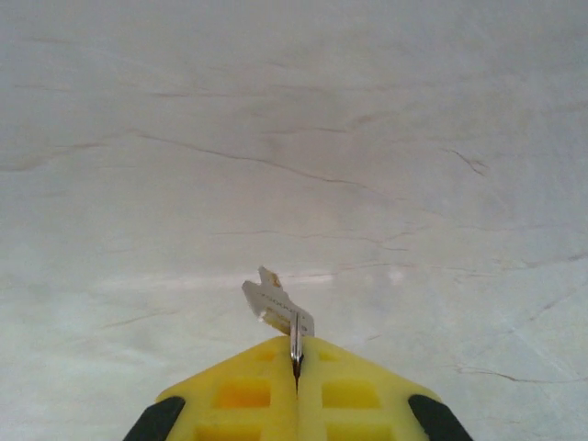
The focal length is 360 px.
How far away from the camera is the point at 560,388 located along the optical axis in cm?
17.9

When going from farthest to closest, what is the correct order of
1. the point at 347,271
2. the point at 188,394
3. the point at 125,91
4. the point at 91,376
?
1. the point at 91,376
2. the point at 347,271
3. the point at 125,91
4. the point at 188,394

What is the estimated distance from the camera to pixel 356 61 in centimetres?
13.6

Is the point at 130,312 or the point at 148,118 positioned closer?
the point at 148,118

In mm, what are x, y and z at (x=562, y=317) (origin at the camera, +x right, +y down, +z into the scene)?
(128, 45, 167)

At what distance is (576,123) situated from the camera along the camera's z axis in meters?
0.14

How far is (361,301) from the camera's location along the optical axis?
16.8cm

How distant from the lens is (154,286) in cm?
16.9

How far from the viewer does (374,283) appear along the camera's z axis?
165 mm

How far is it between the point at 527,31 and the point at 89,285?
0.694ft

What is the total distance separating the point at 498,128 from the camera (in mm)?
142

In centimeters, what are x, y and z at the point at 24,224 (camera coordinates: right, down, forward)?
(-12.0, 0.1, 16.2)

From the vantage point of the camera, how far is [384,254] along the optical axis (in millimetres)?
160

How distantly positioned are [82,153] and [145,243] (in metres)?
0.05

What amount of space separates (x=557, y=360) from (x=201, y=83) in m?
0.21

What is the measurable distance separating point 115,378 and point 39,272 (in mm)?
66

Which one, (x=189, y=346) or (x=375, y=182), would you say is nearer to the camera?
(x=375, y=182)
